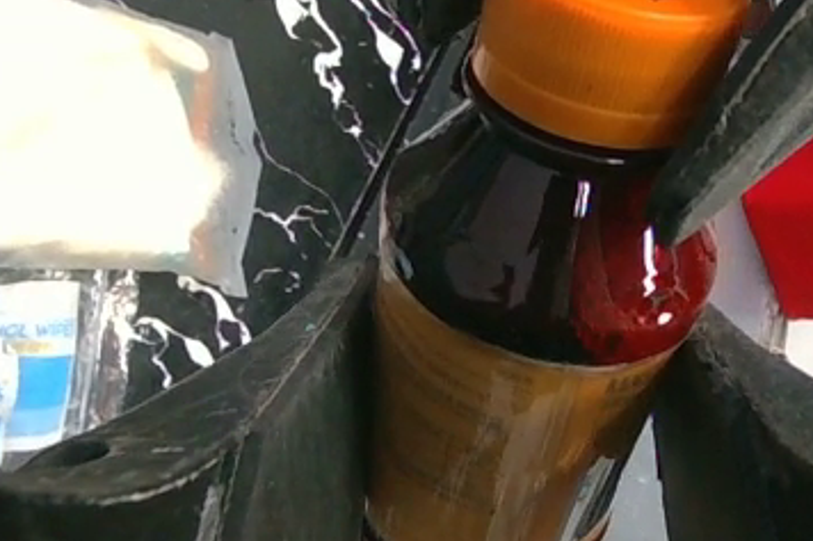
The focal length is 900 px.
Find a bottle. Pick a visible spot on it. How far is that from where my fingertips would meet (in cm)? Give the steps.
Where the fingertips would meet: at (513, 286), depth ≈ 14.9 cm
Bottle: at (533, 304), depth ≈ 9.9 cm
Ahead = object depth - fingertip depth = 9.9 - 14.9 = -5.0 cm
Right of the fingertips ≈ 0.3 cm
Down from the fingertips ≈ -0.4 cm
Distance = √(ahead² + right² + down²) = √((-5.0)² + 0.3² + (-0.4)²) = 5.0 cm
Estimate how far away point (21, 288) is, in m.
0.25
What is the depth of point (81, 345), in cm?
27.0
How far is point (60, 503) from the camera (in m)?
0.04
